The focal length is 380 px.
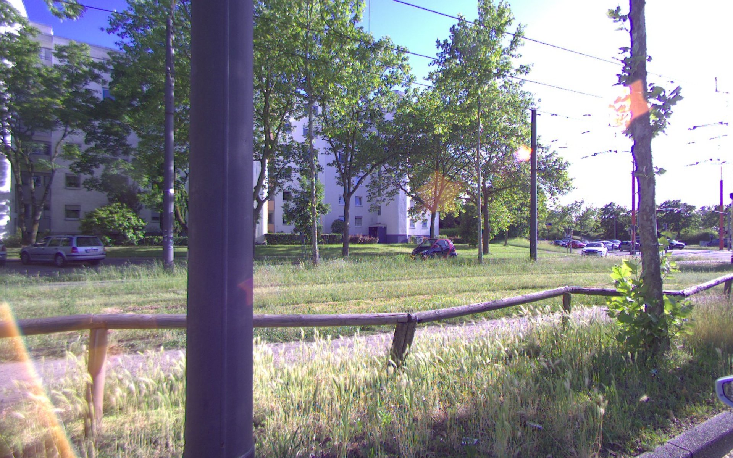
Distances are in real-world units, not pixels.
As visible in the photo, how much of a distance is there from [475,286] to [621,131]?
602 cm

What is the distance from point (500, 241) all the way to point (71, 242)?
5150cm

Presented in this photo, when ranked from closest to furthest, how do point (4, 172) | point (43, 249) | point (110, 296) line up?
point (110, 296)
point (43, 249)
point (4, 172)

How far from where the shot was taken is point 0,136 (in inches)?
985

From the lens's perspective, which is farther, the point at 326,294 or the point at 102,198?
the point at 102,198

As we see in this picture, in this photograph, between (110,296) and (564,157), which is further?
(564,157)

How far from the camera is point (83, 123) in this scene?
25.5m

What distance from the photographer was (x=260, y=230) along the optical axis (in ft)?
134

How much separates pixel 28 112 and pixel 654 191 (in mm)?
30847

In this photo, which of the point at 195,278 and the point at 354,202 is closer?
the point at 195,278

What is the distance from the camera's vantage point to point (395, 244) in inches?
1661

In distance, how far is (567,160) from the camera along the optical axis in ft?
105

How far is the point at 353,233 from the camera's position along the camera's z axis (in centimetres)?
4660

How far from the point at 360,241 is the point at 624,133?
38.2 metres

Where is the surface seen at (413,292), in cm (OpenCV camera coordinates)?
(105, 140, 895)

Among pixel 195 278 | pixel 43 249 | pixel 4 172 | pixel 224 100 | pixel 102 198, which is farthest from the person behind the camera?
pixel 102 198

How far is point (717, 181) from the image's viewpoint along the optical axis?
186 feet

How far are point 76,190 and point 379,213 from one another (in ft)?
113

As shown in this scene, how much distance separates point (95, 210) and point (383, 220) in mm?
32885

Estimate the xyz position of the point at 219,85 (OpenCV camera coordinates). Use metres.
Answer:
(-0.74, -0.70, 1.86)

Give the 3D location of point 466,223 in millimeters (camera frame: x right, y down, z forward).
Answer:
(12485, -1000, 48466)

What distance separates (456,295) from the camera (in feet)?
27.0

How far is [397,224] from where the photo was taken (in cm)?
5178
